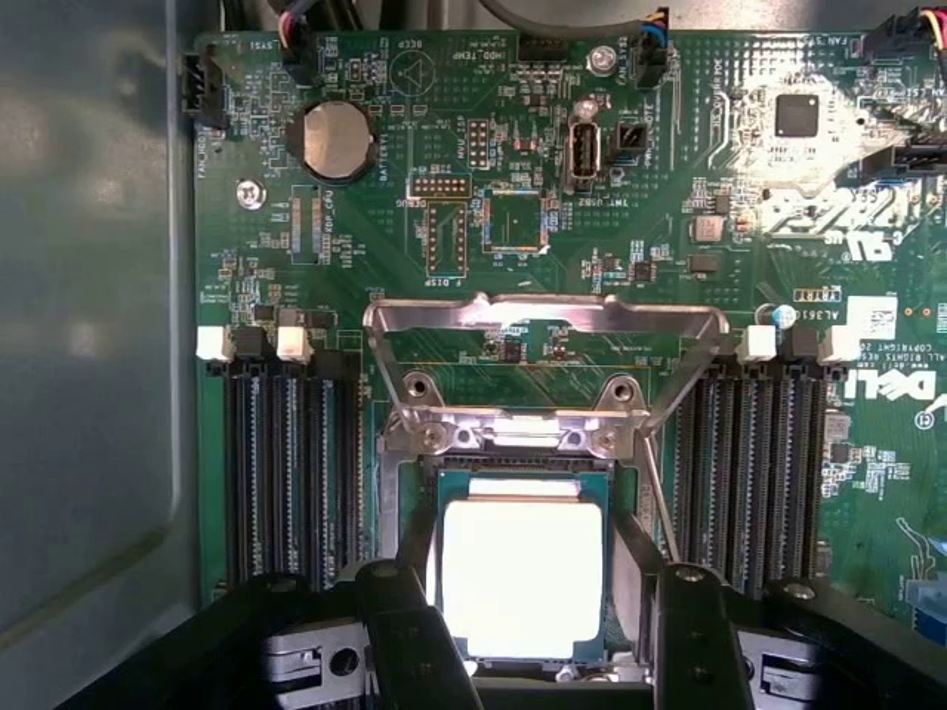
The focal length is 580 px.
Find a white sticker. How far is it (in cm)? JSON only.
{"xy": [873, 314], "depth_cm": 15.4}
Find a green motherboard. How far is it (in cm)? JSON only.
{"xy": [731, 195], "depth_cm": 15.3}
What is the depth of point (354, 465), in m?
0.160
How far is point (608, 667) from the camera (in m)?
0.156
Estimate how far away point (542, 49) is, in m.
0.151
